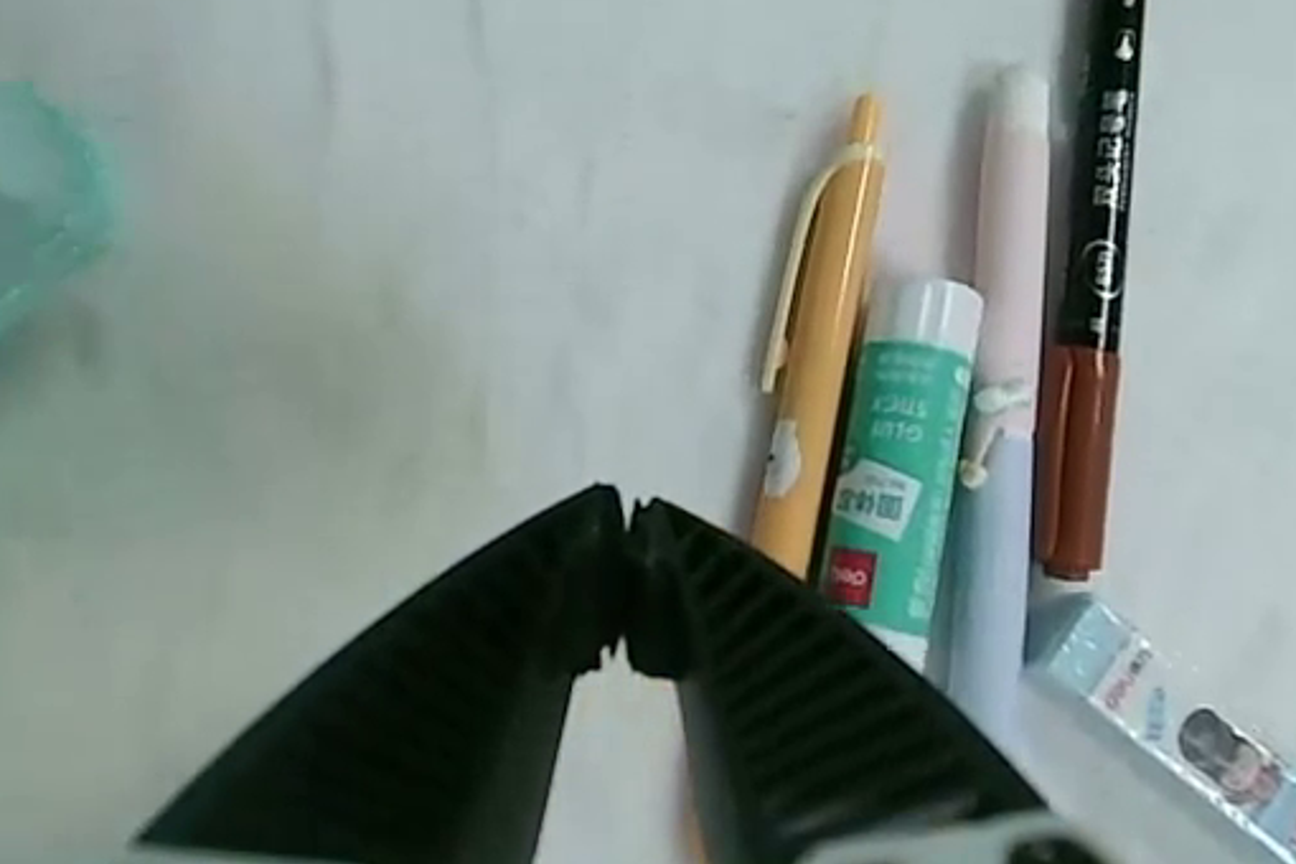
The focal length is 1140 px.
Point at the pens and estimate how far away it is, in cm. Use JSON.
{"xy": [816, 331], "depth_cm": 22.9}
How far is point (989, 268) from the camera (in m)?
0.240
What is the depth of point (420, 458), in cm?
22.0
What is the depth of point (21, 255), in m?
0.213
